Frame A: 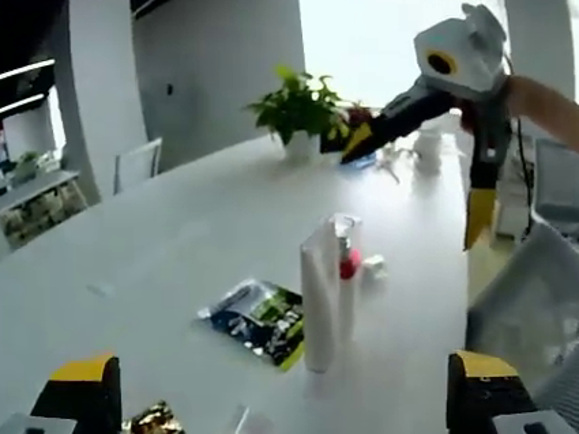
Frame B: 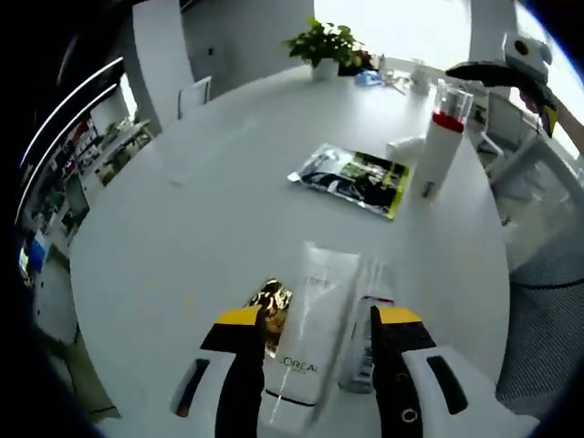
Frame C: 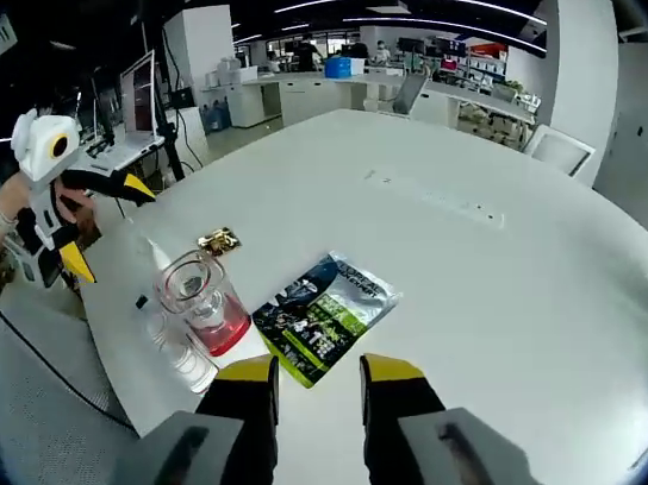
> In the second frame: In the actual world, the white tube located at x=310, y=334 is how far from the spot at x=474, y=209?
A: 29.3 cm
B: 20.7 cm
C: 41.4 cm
A
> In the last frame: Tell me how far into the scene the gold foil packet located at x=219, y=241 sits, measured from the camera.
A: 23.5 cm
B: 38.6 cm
B
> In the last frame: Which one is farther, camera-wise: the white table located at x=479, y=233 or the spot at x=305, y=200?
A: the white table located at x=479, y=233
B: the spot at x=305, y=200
B
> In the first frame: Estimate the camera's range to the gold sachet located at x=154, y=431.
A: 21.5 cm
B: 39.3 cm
A
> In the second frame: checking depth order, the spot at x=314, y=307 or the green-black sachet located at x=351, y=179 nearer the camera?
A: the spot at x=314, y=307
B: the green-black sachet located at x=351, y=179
A
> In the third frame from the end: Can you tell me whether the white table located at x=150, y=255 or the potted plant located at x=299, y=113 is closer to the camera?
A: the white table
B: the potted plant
A
